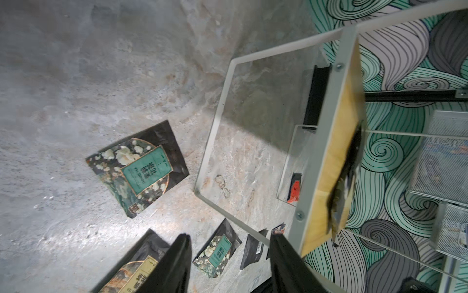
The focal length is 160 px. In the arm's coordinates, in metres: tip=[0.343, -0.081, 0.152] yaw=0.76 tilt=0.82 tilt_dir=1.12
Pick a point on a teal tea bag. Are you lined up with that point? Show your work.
Teal tea bag: pixel (137, 169)
Spot straight below the gripper: (145, 176)
Error right in the picture ≈ -0.007 m
Error up in the picture ≈ 0.011 m
Picture right, in the arm's axes = (cos(yaw), sin(yaw)) = (cos(0.76), sin(0.76)) = (0.725, 0.689)
Picture up, in the arm's axes = (-sin(yaw), cos(yaw)) = (-0.689, 0.725)
Move = error right * picture right + error up * picture up = -0.007 * (0.725, 0.689) + 0.011 * (-0.689, 0.725) = (-0.013, 0.003) m
New position = tip + move = (0.343, -0.081) + (-0.013, 0.003) = (0.330, -0.078) m
Distance to move = sqrt((-0.013)^2 + 0.003^2) = 0.013 m
Lined up (within 0.02 m)? 0.013 < 0.02, so yes
